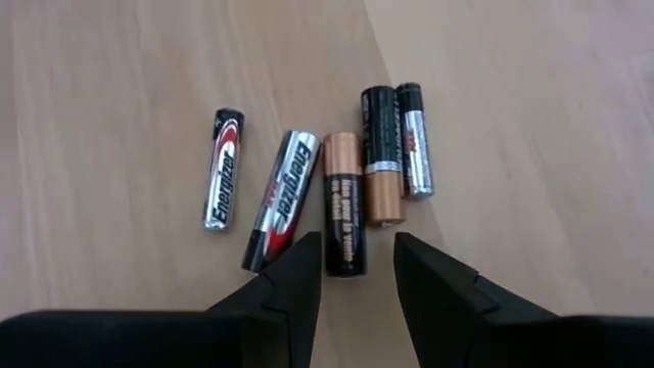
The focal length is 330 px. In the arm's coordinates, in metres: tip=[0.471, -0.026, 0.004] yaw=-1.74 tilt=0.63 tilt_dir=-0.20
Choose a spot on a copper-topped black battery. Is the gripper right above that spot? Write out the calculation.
Copper-topped black battery: at (345, 202)
Going straight down, the gripper lands at: (360, 241)
Offset right in the image ≈ -0.005 m
Offset up in the image ≈ 0.011 m
Image right, in the arm's axes = (cos(yaw), sin(yaw)) = (cos(-1.74), sin(-1.74)) = (-0.168, -0.986)
Image up, in the arm's axes = (-sin(yaw), cos(yaw)) = (0.986, -0.168)
Move = offset right × image right + offset up × image up = -0.005 × (-0.168, -0.986) + 0.011 × (0.986, -0.168) = (0.012, 0.003) m
New position = tip + move = (0.471, -0.026) + (0.012, 0.003) = (0.483, -0.023) m
Length of the move = √(0.012² + 0.003²) = 0.012 m
Lined up (within 0.02 m)? 0.012 < 0.02, so yes
